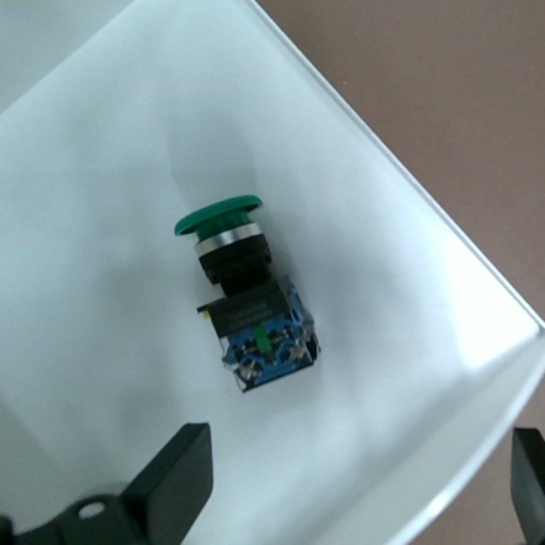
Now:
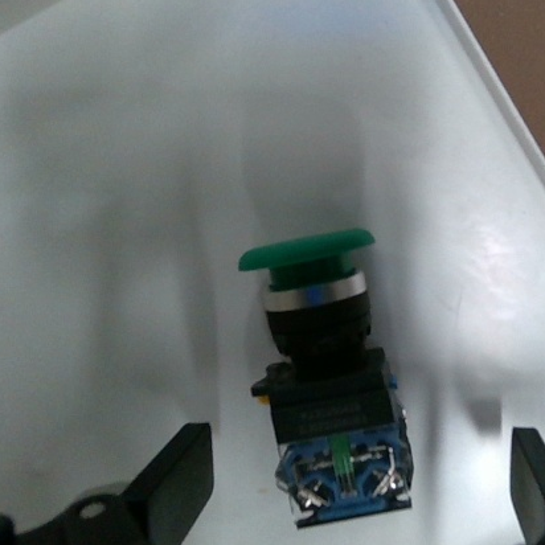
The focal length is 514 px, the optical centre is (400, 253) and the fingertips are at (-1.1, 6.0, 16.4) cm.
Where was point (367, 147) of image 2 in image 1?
[251, 143]
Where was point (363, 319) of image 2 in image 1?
[262, 250]
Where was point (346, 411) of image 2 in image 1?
[258, 309]
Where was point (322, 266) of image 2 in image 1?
[228, 222]
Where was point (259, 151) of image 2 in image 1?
[180, 159]
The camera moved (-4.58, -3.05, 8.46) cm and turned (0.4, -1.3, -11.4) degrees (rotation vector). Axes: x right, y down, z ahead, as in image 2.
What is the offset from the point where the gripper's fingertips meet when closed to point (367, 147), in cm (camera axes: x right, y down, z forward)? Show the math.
Match in image 1: (251, 143)
Lens distortion: small
Without the rotation = (251, 143) rotated by (-0.4, 1.3, 11.4) degrees = (288, 121)
Parallax in x = 288 - 367 = -79 px
Pixels from centre = 288 - 400 = -112 px
Depth = (focal length * move right - pixels from centre * move ahead) / parallax = (514 * (-4.58) - (-112) * 8.46) / (-79) = (-2354.12 - (-947.52)) / (-79) = -1406.6 / (-79) = 17.8 cm
Right of the camera = (x - centre x) * depth / focal length = (367 - 400) * 17.8 / 514 = -1.1 cm
Down from the camera = (y - centre y) * depth / focal length = (147 - 253) * 17.8 / 514 = -3.7 cm
Offset = (right, down, depth) - fingertips = (-1.1, -3.7, 17.8) - (-1.1, 6.0, 16.4) = (0.0, -9.7, 1.4) cm
Between the fingers? no
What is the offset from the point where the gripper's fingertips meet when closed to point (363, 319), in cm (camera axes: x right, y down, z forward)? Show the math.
Match in image 1: (262, 250)
Lens distortion: small
Without the rotation = (262, 250) rotated by (-0.4, 1.3, 11.4) degrees = (277, 228)
Parallax in y = 228 - 319 = -91 px
Pixels from centre = 228 - 253 = -25 px
Depth = (focal length * move down - pixels from centre * move ahead) / parallax = (514 * (-3.05) - (-25) * 8.46) / (-91) = (-1567.7 - (-211.5)) / (-91) = -1356.2 / (-91) = 14.9 cm
Right of the camera = (x - centre x) * depth / focal length = (363 - 400) * 14.9 / 514 = -1.1 cm
Down from the camera = (y - centre y) * depth / focal length = (319 - 253) * 14.9 / 514 = 1.9 cm
Offset = (right, down, depth) - fingertips = (-1.1, 1.9, 14.9) - (-1.1, 6.0, 16.4) = (0.0, -4.1, -1.5) cm
Between the fingers? no
